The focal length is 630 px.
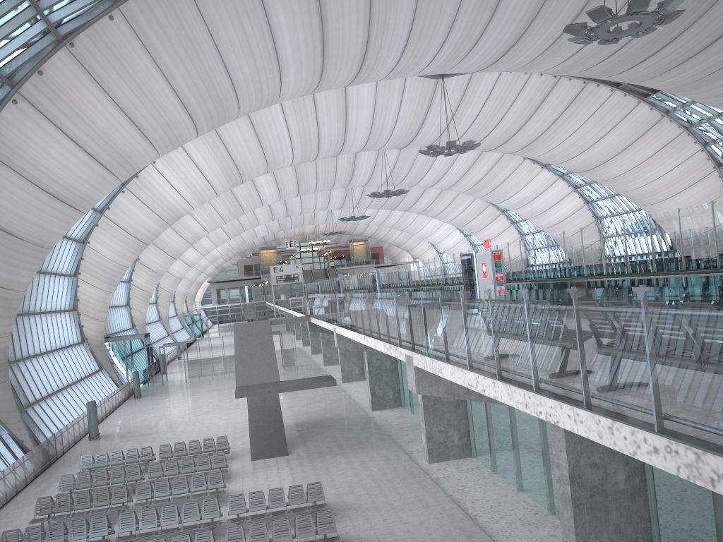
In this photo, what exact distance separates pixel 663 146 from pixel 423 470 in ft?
122

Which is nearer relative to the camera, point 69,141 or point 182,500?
point 182,500

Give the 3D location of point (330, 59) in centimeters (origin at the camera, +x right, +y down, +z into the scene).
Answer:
(-137, -925, 2740)

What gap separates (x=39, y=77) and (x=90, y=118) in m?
2.46

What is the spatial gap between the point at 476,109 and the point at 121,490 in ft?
115

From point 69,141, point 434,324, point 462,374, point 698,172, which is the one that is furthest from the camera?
point 698,172

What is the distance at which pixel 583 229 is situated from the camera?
16830 millimetres

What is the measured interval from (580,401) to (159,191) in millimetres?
39418

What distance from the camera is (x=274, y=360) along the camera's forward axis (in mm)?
25341

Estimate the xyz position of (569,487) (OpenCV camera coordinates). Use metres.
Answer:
(3.87, 4.03, 11.66)

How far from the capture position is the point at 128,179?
128 ft

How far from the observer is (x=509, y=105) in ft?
146

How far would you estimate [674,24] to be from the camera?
2894 cm

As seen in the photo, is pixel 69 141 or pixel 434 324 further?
pixel 69 141

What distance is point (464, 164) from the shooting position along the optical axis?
63676 millimetres

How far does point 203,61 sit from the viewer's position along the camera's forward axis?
24.0 m

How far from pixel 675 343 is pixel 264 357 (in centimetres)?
2252

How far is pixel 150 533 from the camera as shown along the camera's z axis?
16.1 meters

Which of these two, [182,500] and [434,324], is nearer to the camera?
[434,324]

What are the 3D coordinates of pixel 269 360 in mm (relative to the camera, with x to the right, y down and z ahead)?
(-3739, 3625, 25410)

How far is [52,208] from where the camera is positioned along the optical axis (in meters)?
25.2

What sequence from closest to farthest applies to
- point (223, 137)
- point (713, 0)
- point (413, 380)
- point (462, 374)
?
point (462, 374) < point (413, 380) < point (713, 0) < point (223, 137)

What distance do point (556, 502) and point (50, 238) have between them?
22.3 metres
